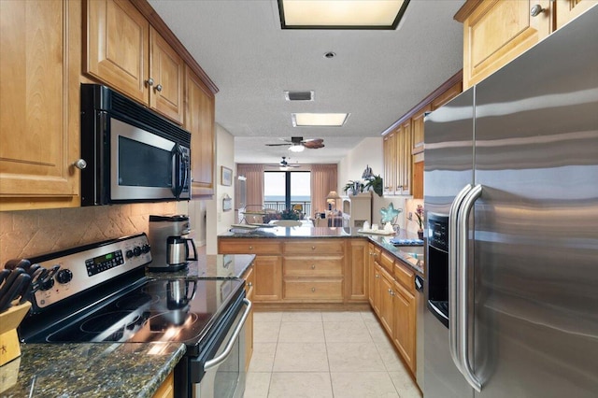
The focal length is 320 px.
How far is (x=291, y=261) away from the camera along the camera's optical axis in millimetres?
3619

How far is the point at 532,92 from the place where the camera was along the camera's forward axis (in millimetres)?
787

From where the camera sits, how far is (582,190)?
638 mm

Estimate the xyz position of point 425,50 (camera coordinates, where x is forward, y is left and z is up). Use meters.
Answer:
(2.01, -0.80, 0.93)

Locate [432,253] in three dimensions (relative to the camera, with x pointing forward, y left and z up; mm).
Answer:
(1392, -583, -239)

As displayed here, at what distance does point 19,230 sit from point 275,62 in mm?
1707

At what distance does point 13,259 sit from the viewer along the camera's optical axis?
3.67 ft

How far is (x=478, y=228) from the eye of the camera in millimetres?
978

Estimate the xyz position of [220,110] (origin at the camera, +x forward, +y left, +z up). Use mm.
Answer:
(3531, 867, 981)

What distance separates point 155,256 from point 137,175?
2.34 ft

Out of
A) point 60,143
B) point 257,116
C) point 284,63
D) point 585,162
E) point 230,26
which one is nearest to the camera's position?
point 585,162

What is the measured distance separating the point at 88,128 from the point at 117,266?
2.40ft

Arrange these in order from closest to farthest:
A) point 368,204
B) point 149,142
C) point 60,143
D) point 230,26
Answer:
point 60,143, point 149,142, point 230,26, point 368,204

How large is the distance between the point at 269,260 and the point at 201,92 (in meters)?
1.95

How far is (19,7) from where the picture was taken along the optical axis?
843 millimetres

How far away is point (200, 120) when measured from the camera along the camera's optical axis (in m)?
2.42

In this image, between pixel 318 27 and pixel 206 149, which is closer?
pixel 318 27

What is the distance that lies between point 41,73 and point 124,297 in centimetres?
99

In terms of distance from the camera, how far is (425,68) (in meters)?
2.28

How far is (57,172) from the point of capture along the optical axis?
0.98m

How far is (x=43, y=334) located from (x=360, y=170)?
686 centimetres

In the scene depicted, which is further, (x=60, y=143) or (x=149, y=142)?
(x=149, y=142)

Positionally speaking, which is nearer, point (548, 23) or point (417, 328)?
point (548, 23)
